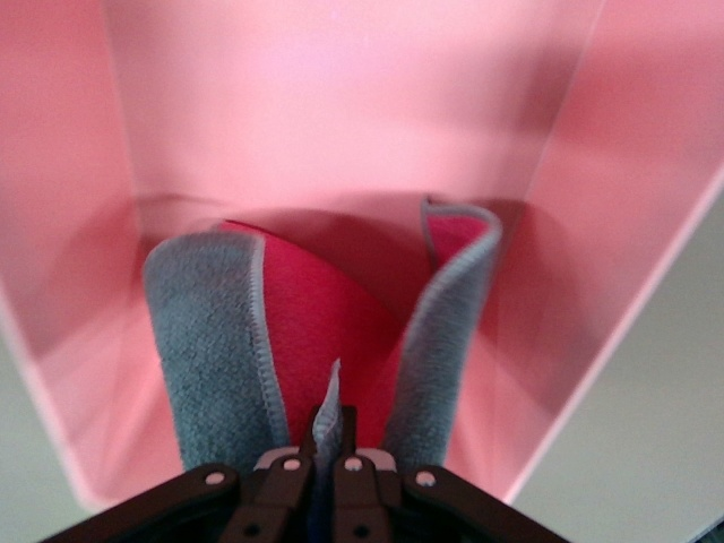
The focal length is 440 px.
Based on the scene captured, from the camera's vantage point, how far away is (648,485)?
1.468 ft

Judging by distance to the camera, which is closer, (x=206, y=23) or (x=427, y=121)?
(x=206, y=23)

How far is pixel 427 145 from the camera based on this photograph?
0.756 feet

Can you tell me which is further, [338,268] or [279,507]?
[338,268]

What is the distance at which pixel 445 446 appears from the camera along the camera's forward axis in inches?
5.77

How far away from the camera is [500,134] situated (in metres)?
0.23

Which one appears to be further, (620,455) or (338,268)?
(620,455)

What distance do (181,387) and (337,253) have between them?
0.13 metres

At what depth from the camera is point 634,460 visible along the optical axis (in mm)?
419

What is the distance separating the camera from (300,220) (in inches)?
9.93

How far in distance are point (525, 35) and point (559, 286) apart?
0.396 ft

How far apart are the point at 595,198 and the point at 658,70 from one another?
0.05 m

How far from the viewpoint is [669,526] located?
502mm

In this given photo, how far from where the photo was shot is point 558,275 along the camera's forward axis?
219 millimetres

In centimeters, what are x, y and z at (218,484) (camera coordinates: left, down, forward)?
(3.6, 5.2, 10.6)

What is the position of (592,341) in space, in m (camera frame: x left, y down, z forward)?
(-0.100, 0.030, 0.192)

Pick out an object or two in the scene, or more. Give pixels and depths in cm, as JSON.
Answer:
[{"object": "cloth", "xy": [215, 338], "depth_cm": 16.0}, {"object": "bin", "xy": [338, 102], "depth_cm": 21.5}]

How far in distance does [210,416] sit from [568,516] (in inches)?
19.04
